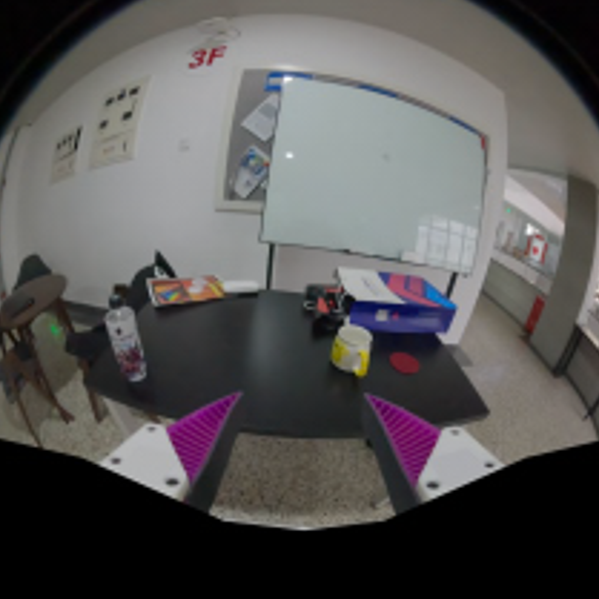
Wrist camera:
* **the dark table at x=256, y=362 camera distance:** 571 millimetres
* **farther-by the whiteboard at x=371, y=170 vs the yellow cup at x=351, y=351:** 500 millimetres
* **the whiteboard at x=371, y=170 to the yellow cup at x=351, y=351 straight line:** 914 millimetres
* **depth to the spot at pixel x=511, y=333:** 2641 millimetres
* **Distance (the dark table at x=256, y=362, the spot at pixel x=428, y=224):** 1092 millimetres
* **sensor-to-spot at pixel x=290, y=239 distance:** 1157 millimetres
